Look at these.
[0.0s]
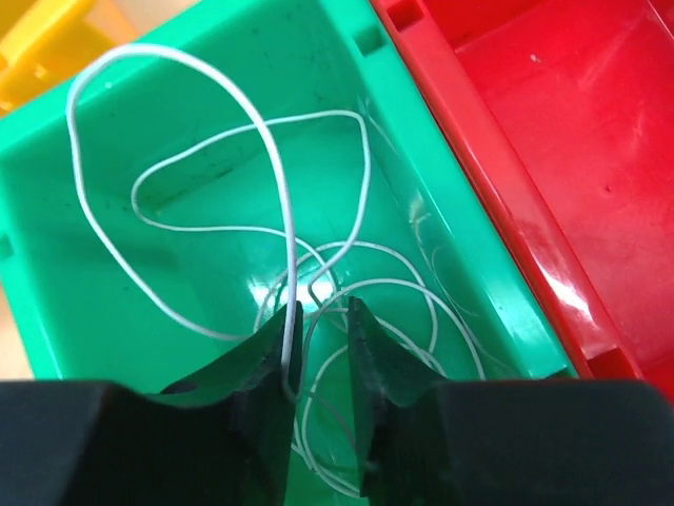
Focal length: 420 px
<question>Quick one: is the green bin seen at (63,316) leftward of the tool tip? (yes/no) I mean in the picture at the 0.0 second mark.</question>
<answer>Yes</answer>
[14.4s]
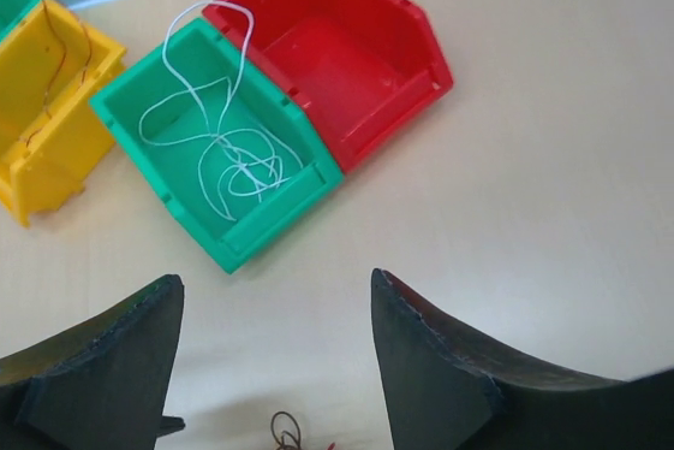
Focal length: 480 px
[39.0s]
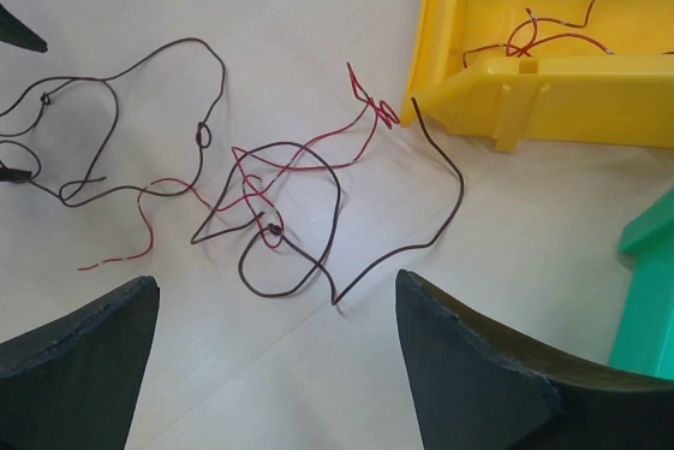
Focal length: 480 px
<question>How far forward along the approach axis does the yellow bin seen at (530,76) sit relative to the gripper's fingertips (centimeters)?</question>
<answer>8.8 cm</answer>
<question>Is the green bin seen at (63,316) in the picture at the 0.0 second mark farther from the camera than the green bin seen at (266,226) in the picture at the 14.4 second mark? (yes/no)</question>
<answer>No</answer>
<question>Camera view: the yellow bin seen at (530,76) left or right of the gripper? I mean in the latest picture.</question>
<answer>Right</answer>
